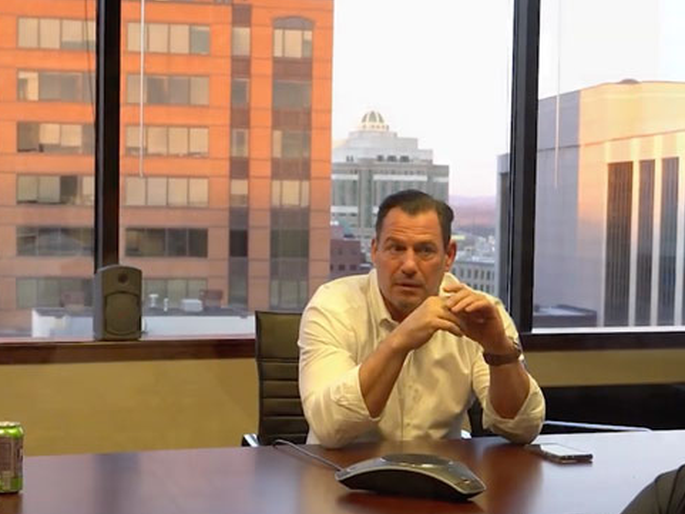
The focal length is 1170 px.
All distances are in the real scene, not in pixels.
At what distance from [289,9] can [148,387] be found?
165 cm

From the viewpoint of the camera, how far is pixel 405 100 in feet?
16.1

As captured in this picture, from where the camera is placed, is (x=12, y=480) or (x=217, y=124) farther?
(x=217, y=124)

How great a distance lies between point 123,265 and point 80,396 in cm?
53

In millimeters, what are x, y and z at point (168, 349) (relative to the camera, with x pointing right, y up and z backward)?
(-672, -358, -4515)

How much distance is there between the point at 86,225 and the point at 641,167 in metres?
2.80

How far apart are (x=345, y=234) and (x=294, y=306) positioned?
14.6 inches

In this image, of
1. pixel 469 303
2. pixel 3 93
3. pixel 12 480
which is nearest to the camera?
pixel 12 480

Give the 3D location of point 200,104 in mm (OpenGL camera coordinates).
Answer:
(-573, 613, -4717)

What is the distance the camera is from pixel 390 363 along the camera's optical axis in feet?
8.27

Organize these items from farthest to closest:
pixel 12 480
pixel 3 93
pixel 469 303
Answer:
pixel 3 93, pixel 469 303, pixel 12 480

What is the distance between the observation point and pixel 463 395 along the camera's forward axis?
2.87 meters

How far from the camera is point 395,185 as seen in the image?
495 centimetres

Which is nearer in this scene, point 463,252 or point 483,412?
point 483,412

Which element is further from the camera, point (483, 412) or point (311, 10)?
point (311, 10)

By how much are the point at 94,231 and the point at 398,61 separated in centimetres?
144

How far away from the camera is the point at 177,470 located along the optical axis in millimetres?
2230

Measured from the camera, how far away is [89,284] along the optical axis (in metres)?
4.60

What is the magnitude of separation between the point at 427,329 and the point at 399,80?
2591mm

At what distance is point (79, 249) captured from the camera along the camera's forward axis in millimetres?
4595

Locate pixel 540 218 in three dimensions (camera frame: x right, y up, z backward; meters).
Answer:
(0.87, 0.17, -5.17)

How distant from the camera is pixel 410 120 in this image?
4.93 m

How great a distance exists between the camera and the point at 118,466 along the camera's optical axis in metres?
2.26
